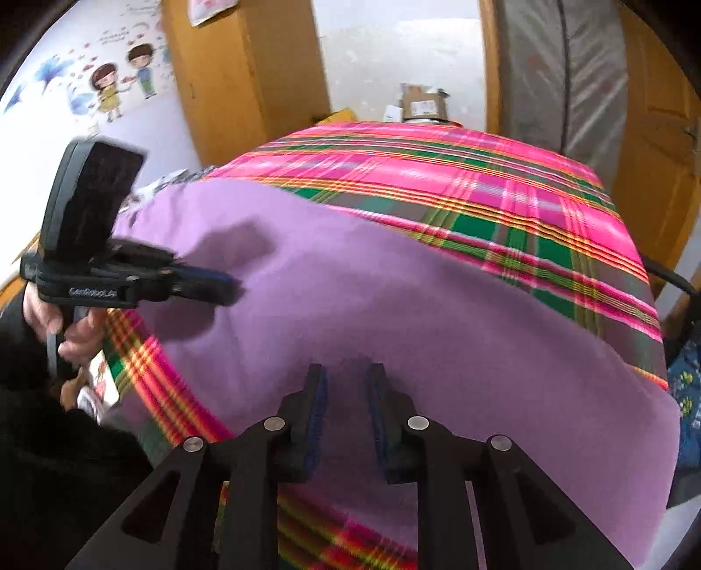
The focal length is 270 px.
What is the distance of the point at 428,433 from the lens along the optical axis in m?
0.071

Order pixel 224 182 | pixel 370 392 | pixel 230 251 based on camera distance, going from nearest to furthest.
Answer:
pixel 370 392, pixel 230 251, pixel 224 182

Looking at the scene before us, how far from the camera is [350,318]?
145mm

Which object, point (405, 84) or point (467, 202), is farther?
point (405, 84)

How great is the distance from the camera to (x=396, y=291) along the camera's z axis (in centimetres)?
15.1

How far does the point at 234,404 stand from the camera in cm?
12.6

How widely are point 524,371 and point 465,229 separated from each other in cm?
14.3

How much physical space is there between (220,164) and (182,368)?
5.278ft

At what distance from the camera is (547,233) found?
0.651 feet

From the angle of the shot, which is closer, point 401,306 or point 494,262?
point 401,306

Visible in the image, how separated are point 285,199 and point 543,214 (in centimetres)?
26.7

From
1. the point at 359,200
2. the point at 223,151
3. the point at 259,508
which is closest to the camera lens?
the point at 259,508

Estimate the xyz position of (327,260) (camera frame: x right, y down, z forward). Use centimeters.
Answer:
(-1.5, -2.7, 18.2)

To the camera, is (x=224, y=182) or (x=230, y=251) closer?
(x=230, y=251)

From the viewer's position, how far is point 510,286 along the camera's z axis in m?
0.137

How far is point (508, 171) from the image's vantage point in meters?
0.306

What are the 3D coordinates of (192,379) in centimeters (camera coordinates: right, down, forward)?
(-9.7, 4.9, 14.2)

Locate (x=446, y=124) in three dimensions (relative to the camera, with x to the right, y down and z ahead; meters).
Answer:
(0.466, -0.855, 1.044)

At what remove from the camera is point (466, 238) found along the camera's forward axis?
20.4 cm

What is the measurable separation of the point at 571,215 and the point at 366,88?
150.3cm

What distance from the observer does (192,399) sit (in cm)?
13.5

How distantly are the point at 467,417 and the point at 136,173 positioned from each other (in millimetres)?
286

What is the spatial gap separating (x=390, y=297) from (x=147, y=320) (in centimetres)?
20.2
